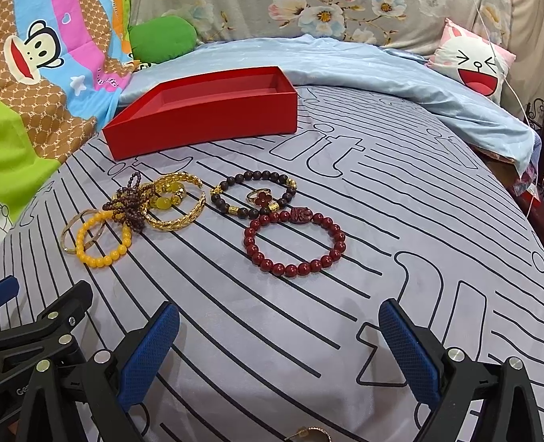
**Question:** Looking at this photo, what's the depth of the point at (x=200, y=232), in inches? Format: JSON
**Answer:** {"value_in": 7.0}

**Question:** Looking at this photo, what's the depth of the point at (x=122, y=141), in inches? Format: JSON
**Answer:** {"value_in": 10.2}

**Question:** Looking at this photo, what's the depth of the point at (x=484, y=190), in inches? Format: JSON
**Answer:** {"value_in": 7.8}

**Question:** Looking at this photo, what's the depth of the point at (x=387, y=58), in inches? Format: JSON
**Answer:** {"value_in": 30.0}

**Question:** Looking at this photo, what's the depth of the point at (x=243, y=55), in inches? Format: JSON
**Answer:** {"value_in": 25.3}

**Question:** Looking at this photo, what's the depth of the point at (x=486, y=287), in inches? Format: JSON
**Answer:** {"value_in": 4.8}

